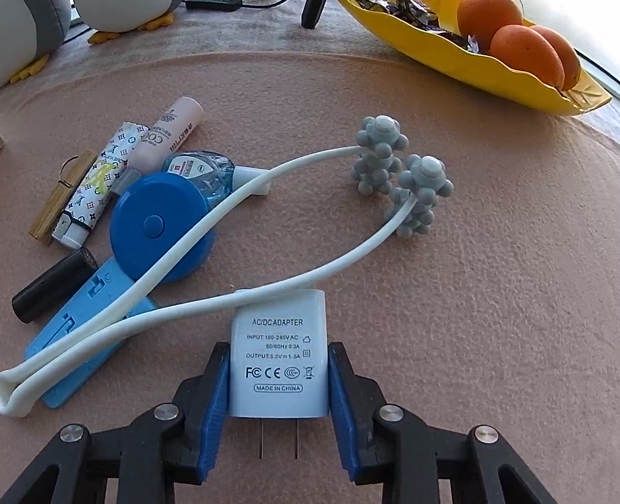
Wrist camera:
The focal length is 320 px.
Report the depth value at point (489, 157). 0.186 metres.
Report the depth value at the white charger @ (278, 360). 0.105 metres.
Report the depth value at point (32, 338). 0.115 metres.
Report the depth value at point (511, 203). 0.171 metres.
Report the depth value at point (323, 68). 0.212 metres.
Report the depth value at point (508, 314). 0.140 metres.
